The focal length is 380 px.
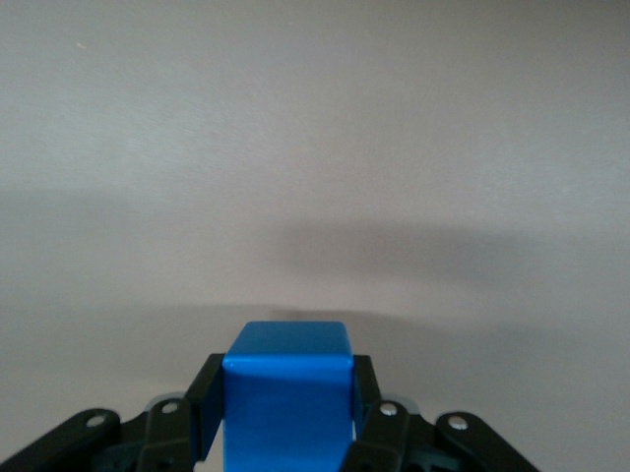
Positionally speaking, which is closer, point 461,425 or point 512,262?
point 461,425

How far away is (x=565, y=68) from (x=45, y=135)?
11.60 inches

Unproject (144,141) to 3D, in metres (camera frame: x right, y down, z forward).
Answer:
(-0.098, -0.055, 0.215)

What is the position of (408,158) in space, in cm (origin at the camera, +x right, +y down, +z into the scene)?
(5.1, -4.5, 21.6)

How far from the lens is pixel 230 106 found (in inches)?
8.36

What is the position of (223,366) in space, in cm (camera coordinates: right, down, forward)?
(-3.5, 4.9, 14.3)

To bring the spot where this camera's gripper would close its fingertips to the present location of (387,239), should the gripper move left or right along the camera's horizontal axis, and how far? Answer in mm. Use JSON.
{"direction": "right", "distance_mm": 51}

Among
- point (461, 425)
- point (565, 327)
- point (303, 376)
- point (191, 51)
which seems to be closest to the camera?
point (461, 425)

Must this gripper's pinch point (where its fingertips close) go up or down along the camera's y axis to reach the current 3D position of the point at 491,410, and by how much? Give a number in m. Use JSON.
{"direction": "down", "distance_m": 0.048}

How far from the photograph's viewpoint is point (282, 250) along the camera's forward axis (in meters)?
0.22

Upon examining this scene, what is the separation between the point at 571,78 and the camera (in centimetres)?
21.1

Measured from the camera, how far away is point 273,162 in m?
0.22

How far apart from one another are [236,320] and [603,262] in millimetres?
221

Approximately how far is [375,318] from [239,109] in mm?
144

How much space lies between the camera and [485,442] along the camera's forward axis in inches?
3.90

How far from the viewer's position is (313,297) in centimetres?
22.6

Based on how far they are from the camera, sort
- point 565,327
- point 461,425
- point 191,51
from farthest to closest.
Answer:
1. point 565,327
2. point 191,51
3. point 461,425

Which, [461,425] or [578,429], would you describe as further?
[578,429]

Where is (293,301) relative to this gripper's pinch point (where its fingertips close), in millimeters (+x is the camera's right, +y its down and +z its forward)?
(-3, -22, 63)

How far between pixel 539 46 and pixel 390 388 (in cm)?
21.5

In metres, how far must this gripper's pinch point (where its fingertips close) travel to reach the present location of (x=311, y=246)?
0.08

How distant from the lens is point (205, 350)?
23.1cm

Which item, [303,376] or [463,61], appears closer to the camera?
[303,376]

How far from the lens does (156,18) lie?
0.21 m

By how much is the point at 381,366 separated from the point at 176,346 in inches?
4.93

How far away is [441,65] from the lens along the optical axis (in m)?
0.21

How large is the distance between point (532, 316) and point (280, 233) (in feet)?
0.52
